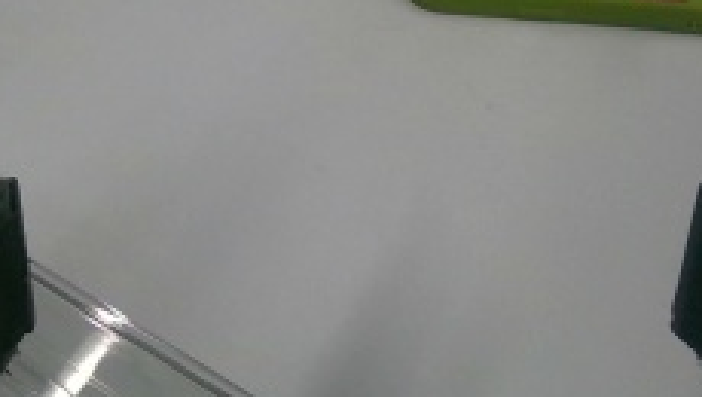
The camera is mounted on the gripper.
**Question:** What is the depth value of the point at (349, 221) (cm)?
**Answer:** About 21.8 cm from the camera.

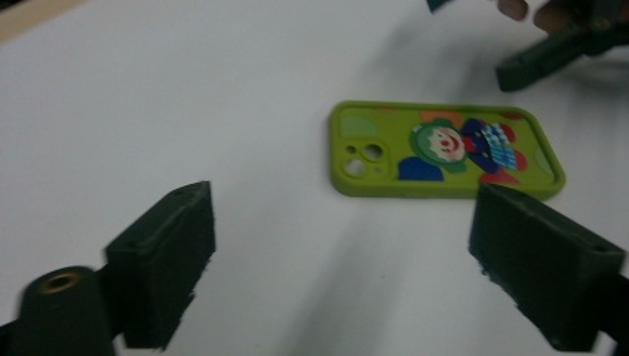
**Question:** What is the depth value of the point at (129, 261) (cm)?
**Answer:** About 6.4 cm from the camera.

